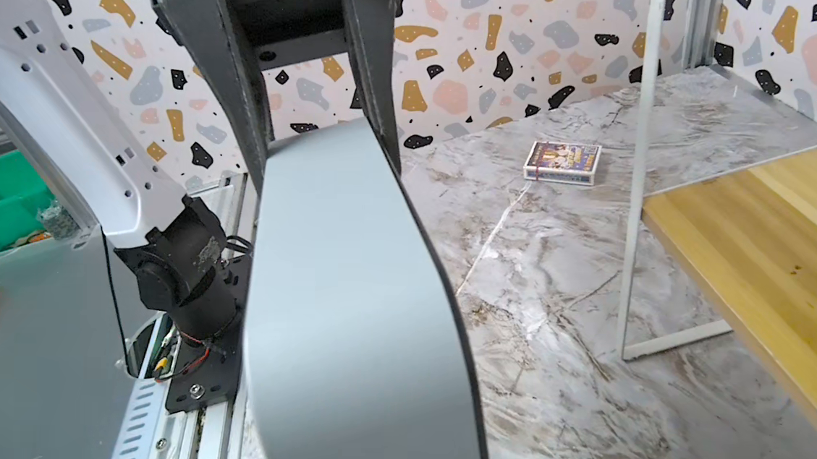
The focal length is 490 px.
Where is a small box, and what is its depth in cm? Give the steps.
Pixel: (563, 163)
Edge pixels: (528, 158), (597, 165)
Apparent size = √((597 - 528)² + (165 - 158)²) = 69 px
Actual size ≈ 8.7 cm
Distance from the camera = focal length × actual size / apparent size = 490 × 8.7 / 69 = 61.8 cm
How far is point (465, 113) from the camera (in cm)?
81.4
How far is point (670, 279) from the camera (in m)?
0.484
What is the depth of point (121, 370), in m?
0.539
